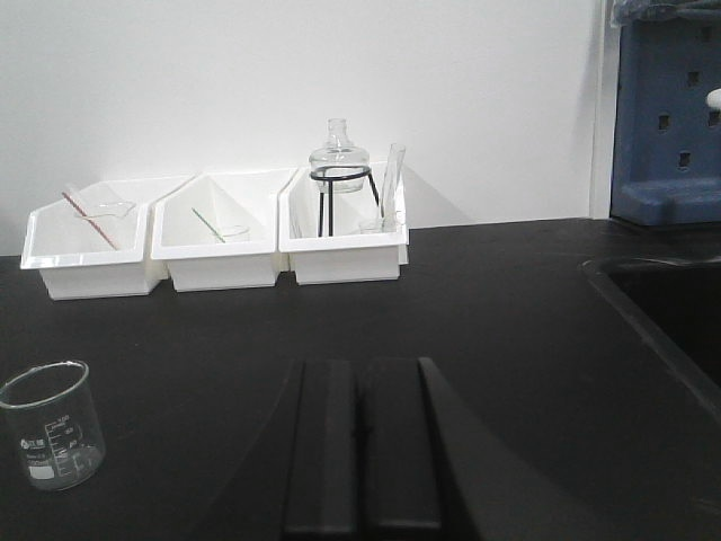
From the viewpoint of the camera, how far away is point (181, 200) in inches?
29.60

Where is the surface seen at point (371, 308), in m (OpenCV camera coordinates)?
(0.014, 0.061, 0.612)

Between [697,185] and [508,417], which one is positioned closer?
[508,417]

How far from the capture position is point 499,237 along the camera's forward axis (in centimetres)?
80.8

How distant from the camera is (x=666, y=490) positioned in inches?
13.17

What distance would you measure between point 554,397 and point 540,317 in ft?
0.47

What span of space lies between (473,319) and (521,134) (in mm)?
382

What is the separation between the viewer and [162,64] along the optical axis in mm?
818

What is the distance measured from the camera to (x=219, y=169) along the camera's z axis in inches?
34.17

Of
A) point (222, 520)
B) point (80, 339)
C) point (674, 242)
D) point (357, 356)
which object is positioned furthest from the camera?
point (674, 242)

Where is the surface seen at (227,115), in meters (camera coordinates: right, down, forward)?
(-0.198, -0.206, 0.840)

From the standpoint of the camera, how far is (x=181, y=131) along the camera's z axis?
85.0 cm

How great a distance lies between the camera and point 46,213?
719 mm

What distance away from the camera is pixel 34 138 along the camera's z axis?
85.9 centimetres

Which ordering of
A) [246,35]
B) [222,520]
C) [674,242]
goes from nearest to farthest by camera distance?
[222,520]
[674,242]
[246,35]

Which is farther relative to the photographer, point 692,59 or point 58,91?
point 58,91

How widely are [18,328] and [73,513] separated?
0.34 m

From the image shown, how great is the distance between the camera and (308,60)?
809mm

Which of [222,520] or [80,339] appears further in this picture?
[80,339]

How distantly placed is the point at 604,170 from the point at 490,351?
0.46 metres

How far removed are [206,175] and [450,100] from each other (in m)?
0.39

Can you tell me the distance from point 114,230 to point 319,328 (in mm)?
359

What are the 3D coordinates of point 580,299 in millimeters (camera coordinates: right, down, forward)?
(236, 50, 595)
